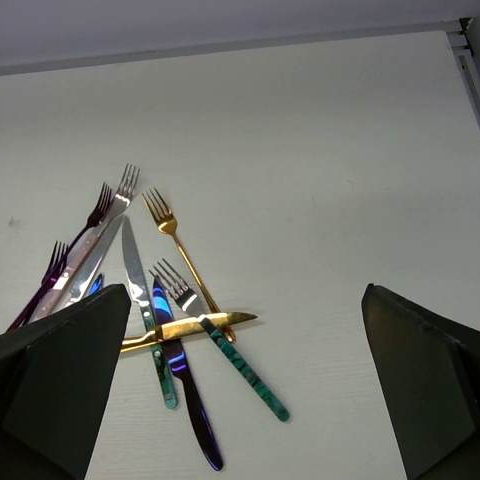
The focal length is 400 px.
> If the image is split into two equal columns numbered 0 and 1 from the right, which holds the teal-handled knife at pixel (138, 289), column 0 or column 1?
Column 1.
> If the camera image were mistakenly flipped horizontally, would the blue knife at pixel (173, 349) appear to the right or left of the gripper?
Right.
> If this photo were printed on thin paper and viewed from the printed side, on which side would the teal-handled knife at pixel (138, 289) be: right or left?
Left.
